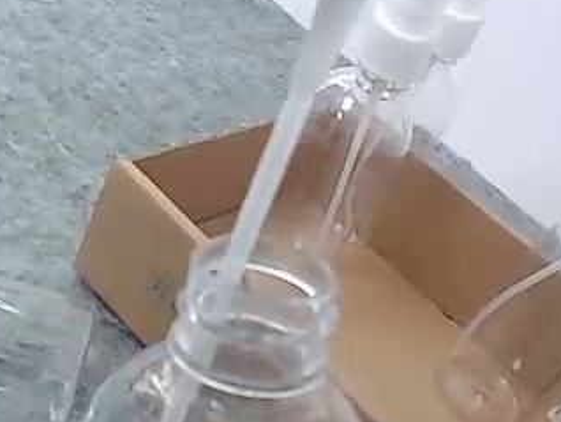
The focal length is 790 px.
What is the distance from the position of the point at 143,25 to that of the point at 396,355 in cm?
25.4

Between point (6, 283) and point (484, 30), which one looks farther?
point (484, 30)

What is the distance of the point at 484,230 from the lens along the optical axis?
0.356 meters

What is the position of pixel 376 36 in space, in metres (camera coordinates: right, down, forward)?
(0.030, -0.055, 0.263)

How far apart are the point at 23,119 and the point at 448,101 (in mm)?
278

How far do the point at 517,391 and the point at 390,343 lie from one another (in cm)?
6.0

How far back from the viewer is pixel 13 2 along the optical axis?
1.418 ft

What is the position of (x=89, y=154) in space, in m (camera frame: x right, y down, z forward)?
(-0.086, -0.026, 0.357)

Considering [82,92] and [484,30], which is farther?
[484,30]

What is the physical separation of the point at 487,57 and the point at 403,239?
17.5 cm

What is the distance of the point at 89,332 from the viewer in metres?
0.276

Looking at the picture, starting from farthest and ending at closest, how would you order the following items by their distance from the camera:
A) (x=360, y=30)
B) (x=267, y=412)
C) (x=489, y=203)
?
(x=489, y=203), (x=360, y=30), (x=267, y=412)

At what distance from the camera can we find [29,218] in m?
0.308

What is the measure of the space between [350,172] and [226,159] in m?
0.064

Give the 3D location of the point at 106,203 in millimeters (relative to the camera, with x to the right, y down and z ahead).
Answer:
(-59, -3, 269)

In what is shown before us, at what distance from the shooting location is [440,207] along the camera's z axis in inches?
14.39

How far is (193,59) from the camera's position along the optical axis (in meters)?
0.470

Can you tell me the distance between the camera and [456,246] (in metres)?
0.365

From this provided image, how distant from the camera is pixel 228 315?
0.095 meters

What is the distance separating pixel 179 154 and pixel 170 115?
12.3cm

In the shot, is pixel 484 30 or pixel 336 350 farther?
pixel 484 30

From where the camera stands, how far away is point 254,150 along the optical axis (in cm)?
34.6

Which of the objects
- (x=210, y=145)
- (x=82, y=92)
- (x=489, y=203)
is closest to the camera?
(x=210, y=145)
